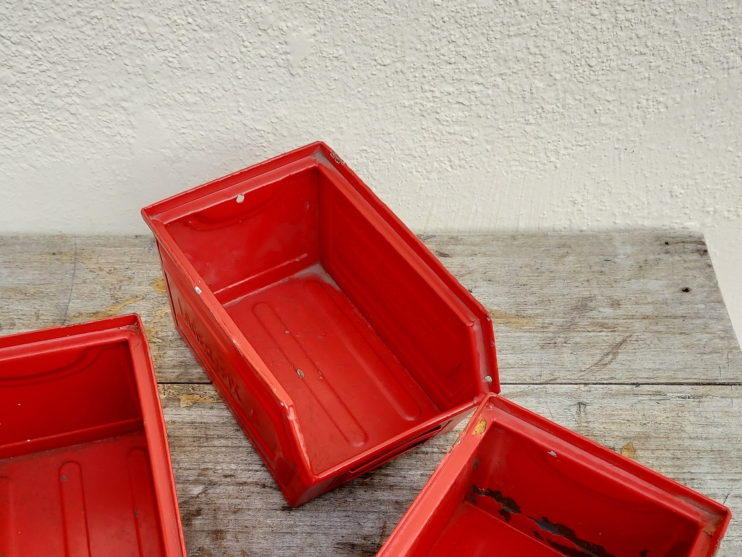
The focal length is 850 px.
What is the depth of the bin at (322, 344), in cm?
61.7
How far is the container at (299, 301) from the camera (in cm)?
61.7
